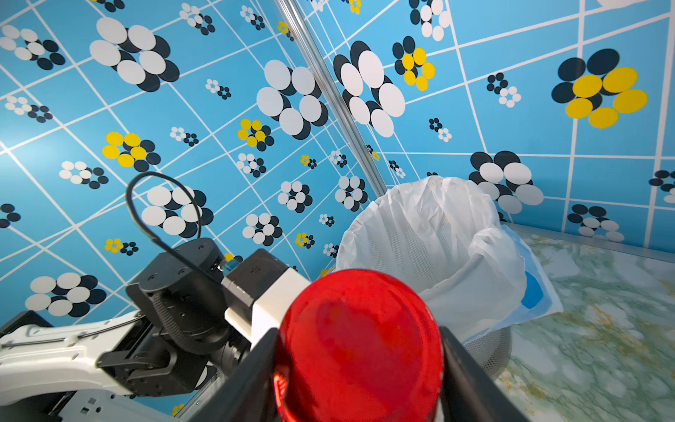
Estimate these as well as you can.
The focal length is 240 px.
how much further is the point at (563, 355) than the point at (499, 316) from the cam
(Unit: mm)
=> 140 millimeters
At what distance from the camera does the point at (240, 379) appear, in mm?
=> 67 millimeters
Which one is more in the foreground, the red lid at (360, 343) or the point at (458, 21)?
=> The red lid at (360, 343)
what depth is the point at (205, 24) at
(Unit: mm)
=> 588 millimeters
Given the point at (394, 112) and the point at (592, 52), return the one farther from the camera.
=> The point at (394, 112)
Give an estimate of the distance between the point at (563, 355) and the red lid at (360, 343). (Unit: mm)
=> 468 millimeters
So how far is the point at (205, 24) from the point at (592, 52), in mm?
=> 787 millimeters
